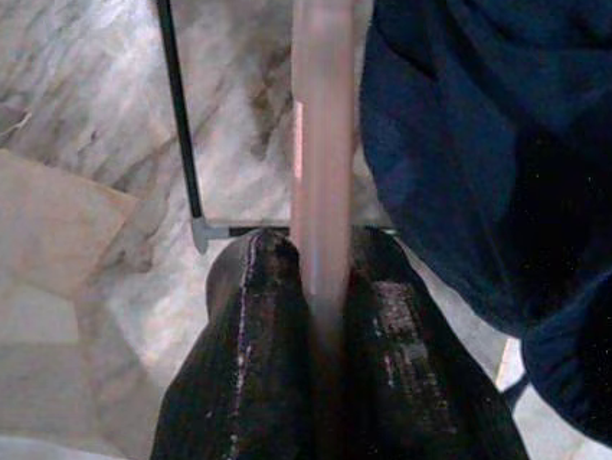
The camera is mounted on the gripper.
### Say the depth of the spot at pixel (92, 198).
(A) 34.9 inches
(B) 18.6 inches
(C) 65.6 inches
A

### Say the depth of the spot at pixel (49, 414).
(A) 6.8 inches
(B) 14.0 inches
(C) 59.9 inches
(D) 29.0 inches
D

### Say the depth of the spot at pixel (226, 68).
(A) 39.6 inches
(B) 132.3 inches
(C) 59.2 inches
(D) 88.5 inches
A

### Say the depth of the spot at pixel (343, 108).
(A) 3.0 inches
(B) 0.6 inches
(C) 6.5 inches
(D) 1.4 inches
A

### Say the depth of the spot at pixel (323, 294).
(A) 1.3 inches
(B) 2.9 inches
B

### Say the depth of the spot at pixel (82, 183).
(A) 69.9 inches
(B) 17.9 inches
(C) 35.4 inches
C

